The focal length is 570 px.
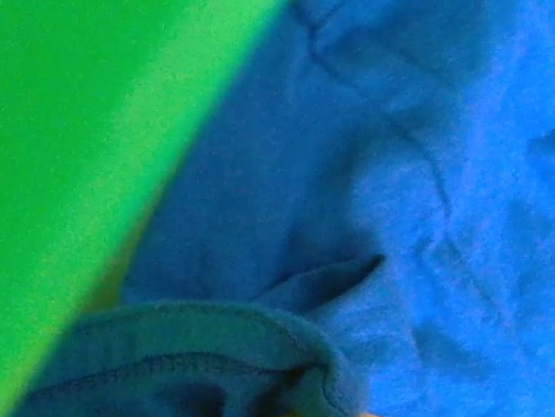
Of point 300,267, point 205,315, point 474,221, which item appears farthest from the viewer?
point 474,221

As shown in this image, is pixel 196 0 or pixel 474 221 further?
pixel 474 221

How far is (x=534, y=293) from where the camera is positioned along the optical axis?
17.2 cm

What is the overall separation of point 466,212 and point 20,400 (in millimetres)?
118

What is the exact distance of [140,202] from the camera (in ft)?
0.401

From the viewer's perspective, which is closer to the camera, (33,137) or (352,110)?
(33,137)

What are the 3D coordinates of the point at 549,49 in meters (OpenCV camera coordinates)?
(0.080, -0.047, 0.162)

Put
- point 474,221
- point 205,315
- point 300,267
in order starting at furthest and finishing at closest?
point 474,221, point 300,267, point 205,315

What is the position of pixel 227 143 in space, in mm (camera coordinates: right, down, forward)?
(-11, -14, 129)

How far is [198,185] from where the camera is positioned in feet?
0.417

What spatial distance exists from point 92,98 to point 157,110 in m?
0.013

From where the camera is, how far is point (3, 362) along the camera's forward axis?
0.370ft

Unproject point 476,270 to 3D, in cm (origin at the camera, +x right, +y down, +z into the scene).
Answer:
(5.9, 1.8, 16.3)

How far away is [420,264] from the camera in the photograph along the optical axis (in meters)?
0.148

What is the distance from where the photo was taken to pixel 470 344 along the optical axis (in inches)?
6.25

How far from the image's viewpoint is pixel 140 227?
123 mm

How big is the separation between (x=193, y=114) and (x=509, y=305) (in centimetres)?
11.2

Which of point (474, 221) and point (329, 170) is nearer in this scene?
point (329, 170)

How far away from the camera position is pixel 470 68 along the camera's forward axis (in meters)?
0.143

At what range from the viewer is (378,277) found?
5.03 inches

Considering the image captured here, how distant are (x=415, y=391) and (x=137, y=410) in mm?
73

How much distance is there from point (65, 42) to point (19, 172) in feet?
0.084

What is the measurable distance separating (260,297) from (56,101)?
0.057 metres
